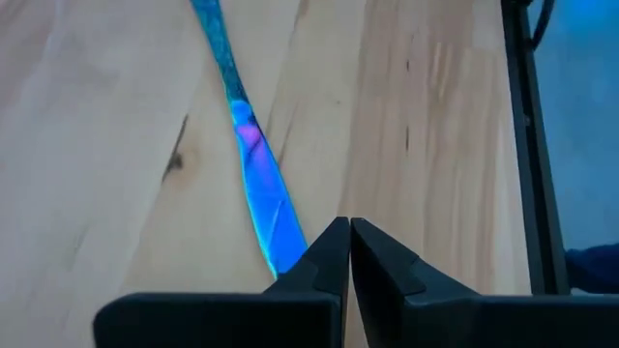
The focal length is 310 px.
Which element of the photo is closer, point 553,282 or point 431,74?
point 553,282

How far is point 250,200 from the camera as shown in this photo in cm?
15.5

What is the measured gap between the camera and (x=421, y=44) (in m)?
0.206

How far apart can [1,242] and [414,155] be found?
20.4cm

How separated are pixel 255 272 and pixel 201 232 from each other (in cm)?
3.2

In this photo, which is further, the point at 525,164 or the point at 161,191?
the point at 525,164

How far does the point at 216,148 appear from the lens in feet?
0.543

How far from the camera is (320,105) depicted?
0.595ft

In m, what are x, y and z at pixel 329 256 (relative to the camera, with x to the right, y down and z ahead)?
(0.004, 0.019, 0.074)

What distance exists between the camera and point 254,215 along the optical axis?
152mm

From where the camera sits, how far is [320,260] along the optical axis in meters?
0.072

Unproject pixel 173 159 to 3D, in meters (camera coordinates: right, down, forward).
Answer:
(-0.072, -0.010, 0.161)

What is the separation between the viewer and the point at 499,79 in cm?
20.2

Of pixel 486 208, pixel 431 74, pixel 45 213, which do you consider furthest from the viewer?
pixel 431 74

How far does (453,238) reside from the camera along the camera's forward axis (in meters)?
0.160

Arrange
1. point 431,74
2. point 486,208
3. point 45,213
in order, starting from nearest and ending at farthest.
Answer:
point 45,213
point 486,208
point 431,74

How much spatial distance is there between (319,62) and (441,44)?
3.34 inches

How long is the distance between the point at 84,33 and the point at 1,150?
8.1cm

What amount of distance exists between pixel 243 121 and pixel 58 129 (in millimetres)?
95

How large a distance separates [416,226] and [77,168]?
173 mm

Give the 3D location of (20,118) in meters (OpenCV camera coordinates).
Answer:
(-0.151, -0.031, 0.161)

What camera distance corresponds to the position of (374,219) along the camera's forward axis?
0.159m
